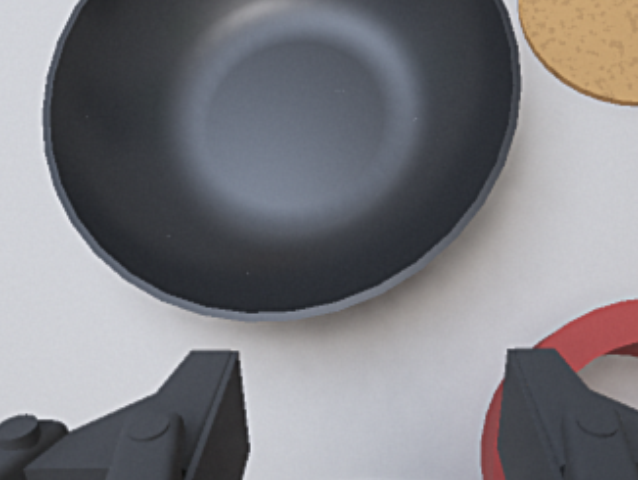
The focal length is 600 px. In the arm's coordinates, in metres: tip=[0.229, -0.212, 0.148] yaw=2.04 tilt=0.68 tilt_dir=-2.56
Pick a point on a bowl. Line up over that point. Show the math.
Bowl: at (280, 100)
Where the gripper would land, going straight down: (407, 407)
Error right in the picture: about -0.052 m
Error up in the picture: about 0.128 m
Picture right, in the arm's axes = (cos(yaw), sin(yaw)) = (cos(2.04), sin(2.04)) = (-0.452, 0.892)
Picture up, in the arm's axes = (-sin(yaw), cos(yaw)) = (-0.892, -0.452)
Move = error right * picture right + error up * picture up = -0.052 * (-0.452, 0.892) + 0.128 * (-0.892, -0.452) = (-0.091, -0.104) m
Goal = tip + move = (0.229, -0.212) + (-0.091, -0.104) = (0.138, -0.316) m
Distance to move = sqrt((-0.091)^2 + (-0.104)^2) = 0.138 m
Already lined up (within 0.02 m)? 0.138 >= 0.02, so no
